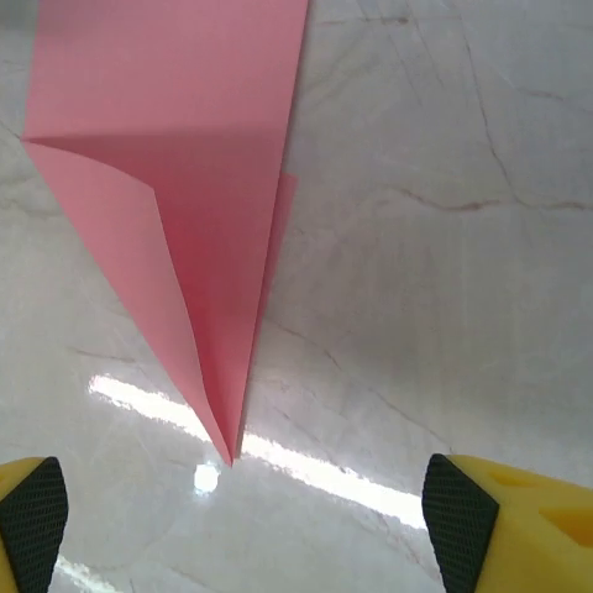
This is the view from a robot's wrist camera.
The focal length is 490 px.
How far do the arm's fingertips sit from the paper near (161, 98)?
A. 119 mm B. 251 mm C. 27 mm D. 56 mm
A
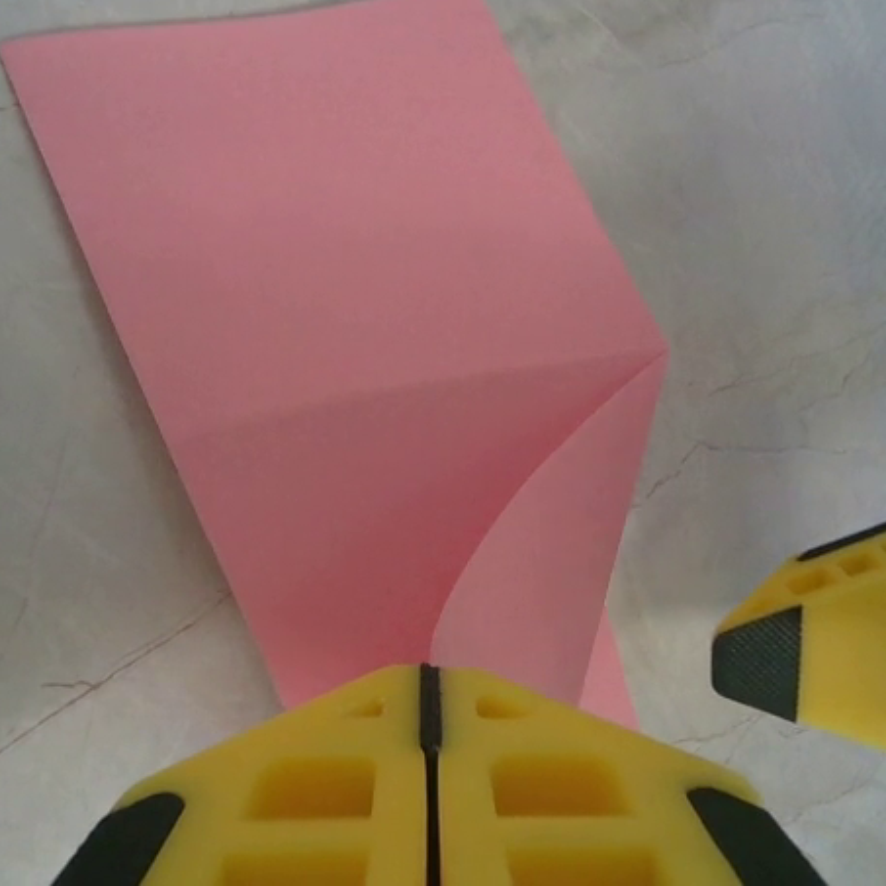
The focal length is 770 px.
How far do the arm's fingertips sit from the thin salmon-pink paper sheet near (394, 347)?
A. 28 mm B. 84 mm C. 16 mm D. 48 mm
B
